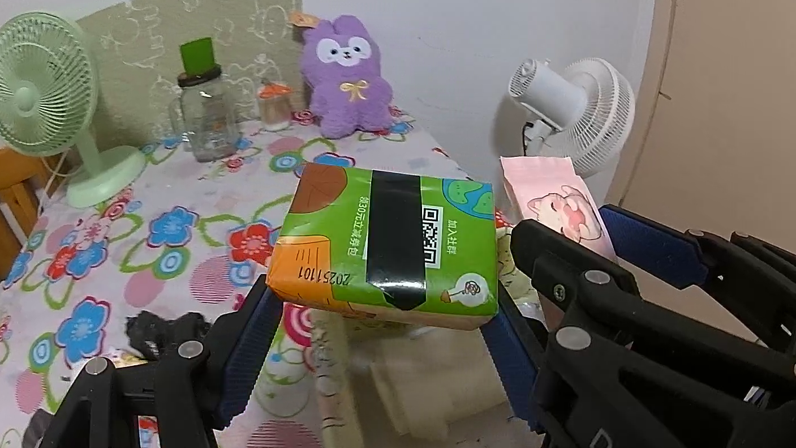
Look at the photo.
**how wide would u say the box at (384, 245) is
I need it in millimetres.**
69 mm

